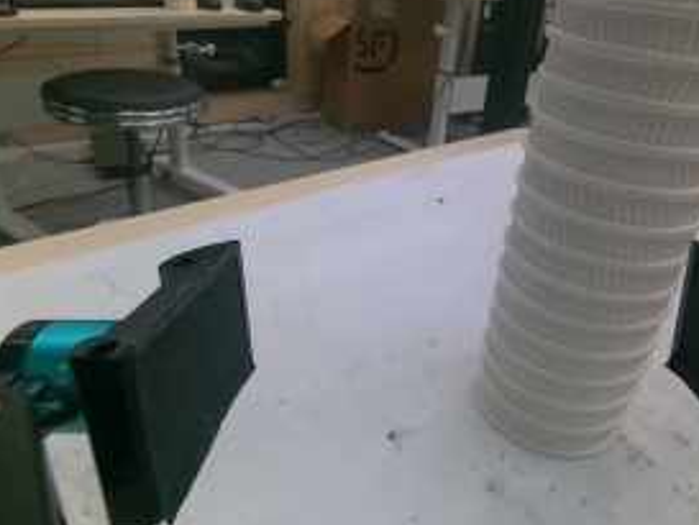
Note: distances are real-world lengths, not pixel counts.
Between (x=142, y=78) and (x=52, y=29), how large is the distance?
0.181 metres

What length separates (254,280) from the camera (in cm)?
37.1

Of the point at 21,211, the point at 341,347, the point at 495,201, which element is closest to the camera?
the point at 341,347

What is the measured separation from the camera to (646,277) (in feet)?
0.664

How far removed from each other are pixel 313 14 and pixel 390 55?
467 mm

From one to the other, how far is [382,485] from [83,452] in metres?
0.127

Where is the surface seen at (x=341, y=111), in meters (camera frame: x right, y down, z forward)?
(-0.031, -0.743, 2.763)

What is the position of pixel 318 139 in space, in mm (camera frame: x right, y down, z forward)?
(-139, -582, 2675)

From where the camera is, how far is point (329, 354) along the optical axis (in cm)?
30.8

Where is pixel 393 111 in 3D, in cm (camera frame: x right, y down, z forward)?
(22.4, -76.0, 279.9)

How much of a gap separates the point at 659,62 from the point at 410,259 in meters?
0.253

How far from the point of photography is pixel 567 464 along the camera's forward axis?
24.5 centimetres

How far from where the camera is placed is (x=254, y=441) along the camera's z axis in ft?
0.833

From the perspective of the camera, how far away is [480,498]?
0.229m

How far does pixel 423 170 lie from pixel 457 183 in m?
0.043

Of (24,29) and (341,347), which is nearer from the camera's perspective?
(341,347)

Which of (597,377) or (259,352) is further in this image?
(259,352)

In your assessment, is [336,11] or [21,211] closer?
[21,211]

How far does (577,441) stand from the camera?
244 mm

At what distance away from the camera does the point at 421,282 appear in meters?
0.378

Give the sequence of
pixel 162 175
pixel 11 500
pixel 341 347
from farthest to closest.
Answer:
pixel 162 175, pixel 341 347, pixel 11 500

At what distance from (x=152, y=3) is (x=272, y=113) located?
1426mm

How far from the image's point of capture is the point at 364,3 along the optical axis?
2493mm
